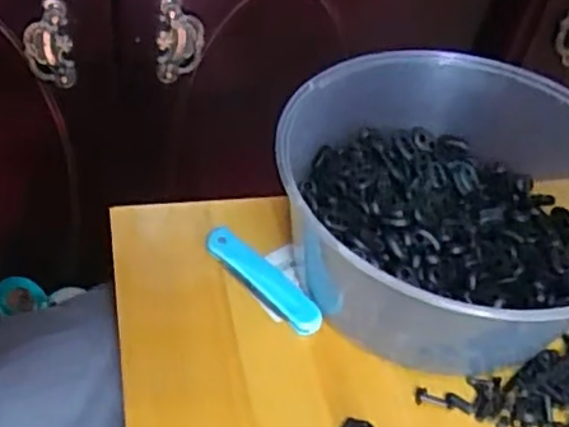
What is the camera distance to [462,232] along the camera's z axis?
52.7 centimetres

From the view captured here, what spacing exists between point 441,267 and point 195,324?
16.2 centimetres

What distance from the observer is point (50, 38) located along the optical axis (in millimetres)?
617

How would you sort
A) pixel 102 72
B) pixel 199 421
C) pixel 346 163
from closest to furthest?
pixel 199 421
pixel 346 163
pixel 102 72

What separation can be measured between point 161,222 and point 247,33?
0.209m

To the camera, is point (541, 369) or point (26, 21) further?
point (26, 21)

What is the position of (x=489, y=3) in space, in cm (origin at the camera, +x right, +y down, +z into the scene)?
(17.3, -18.1, 67.7)

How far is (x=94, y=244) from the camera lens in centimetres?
78.1

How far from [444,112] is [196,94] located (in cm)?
22.9

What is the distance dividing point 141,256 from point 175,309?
0.181 feet

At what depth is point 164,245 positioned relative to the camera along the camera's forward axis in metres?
0.526

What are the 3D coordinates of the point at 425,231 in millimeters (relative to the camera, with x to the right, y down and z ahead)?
(90, 11, 512)

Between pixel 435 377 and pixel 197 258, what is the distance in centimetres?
17.0

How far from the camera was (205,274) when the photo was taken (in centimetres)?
50.9

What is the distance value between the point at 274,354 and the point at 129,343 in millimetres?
92

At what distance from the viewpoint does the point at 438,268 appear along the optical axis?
0.502 metres

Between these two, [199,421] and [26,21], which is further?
[26,21]

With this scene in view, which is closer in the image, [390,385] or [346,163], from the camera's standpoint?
[390,385]

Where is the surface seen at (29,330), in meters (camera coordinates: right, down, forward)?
(-0.176, 0.081, 0.500)

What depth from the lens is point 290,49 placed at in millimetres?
673

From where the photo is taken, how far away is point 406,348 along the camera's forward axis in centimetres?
46.9

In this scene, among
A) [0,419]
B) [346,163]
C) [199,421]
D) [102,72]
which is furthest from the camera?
[102,72]

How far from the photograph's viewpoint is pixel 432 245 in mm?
509
